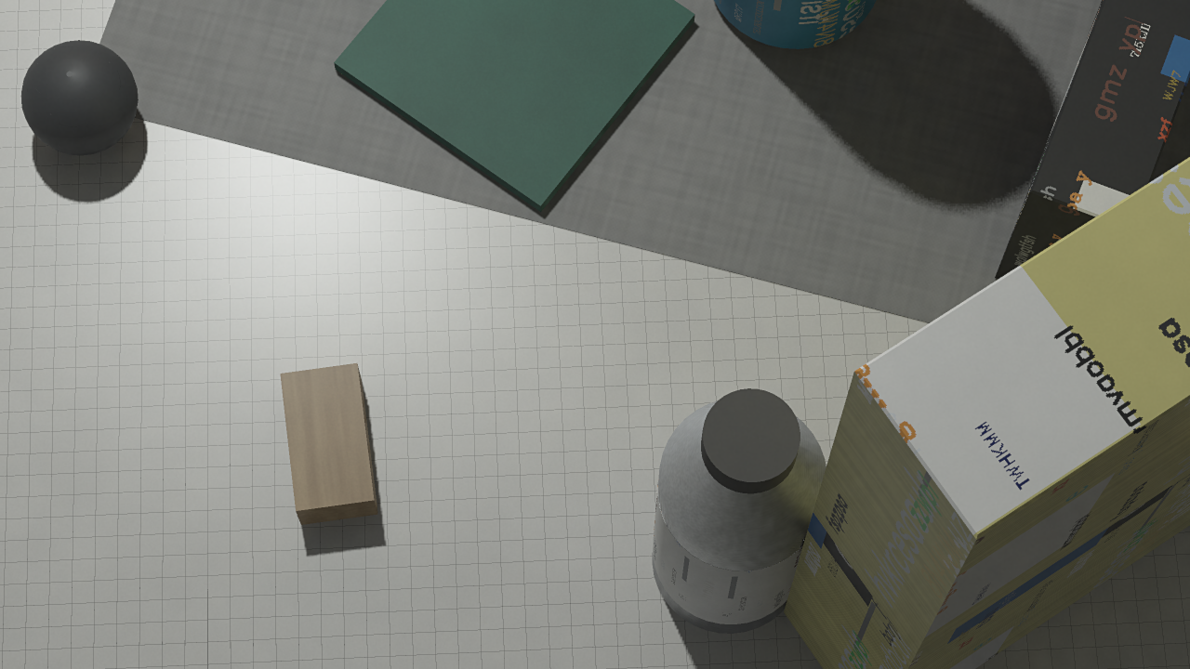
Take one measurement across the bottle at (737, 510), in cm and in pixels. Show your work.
True size ≈ 5.0 cm
Edges: (657, 487), (806, 531)
Apparent size = √((806 - 657)² + (531 - 487)²) = 155 px
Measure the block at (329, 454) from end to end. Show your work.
True size ≈ 5.5 cm
Edges: (319, 368), (337, 519)
Apparent size = √((337 - 319)² + (519 - 368)²) = 152 px
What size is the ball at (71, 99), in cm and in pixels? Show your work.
True size ≈ 4.2 cm
Edges: (25, 115), (134, 79)
Apparent size = √((134 - 25)² + (115 - 79)²) = 115 px
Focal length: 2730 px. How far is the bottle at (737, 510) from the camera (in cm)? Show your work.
Distance from the camera = focal length · true size / apparent size = 2730 · 5.0 / 155 = 88.1 cm
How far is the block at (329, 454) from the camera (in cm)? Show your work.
Distance from the camera = focal length · true size / apparent size = 2730 · 5.5 / 152 = 98.8 cm
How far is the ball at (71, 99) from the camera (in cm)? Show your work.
Distance from the camera = focal length · true size / apparent size = 2730 · 4.2 / 115 = 99.7 cm
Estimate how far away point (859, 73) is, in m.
1.04
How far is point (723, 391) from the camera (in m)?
1.00
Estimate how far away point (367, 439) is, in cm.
98.3
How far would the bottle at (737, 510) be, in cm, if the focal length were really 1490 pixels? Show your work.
Distance from the camera = focal length · true size / apparent size = 1490 · 5.0 / 155 = 48.1 cm
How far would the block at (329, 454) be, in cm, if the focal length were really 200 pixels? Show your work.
Distance from the camera = focal length · true size / apparent size = 200 · 5.5 / 152 = 7.2 cm
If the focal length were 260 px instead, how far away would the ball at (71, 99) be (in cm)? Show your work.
Distance from the camera = focal length · true size / apparent size = 260 · 4.2 / 115 = 9.5 cm
